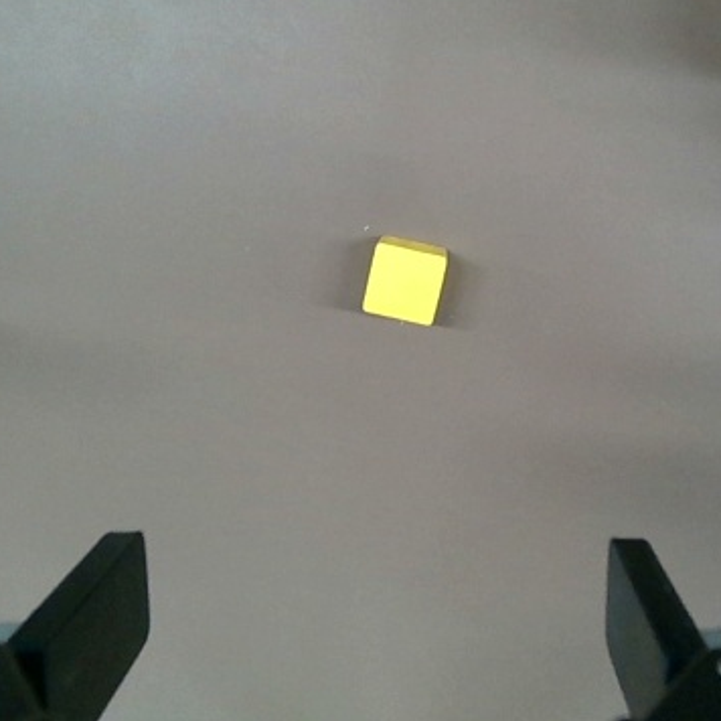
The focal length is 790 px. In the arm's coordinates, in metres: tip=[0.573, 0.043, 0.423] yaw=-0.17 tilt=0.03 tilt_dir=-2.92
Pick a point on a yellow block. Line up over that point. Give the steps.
Yellow block: at (406, 278)
Spot straight below the gripper: (429, 290)
Error right in the picture ≈ -0.017 m
Error up in the picture ≈ 0.008 m
Picture right, in the arm's axes = (cos(yaw), sin(yaw)) = (cos(-0.17), sin(-0.17)) = (0.986, -0.169)
Picture up, in the arm's axes = (-sin(yaw), cos(yaw)) = (0.169, 0.986)
Move = error right × picture right + error up × picture up = -0.017 × (0.986, -0.169) + 0.008 × (0.169, 0.986) = (-0.015, 0.011) m
Target = tip + move = (0.573, 0.043) + (-0.015, 0.011) = (0.558, 0.054) m
Length of the move = √((-0.015)² + 0.011²) = 0.019 m
Lined up to begin with (within 0.02 m)? 0.019 < 0.02, so yes
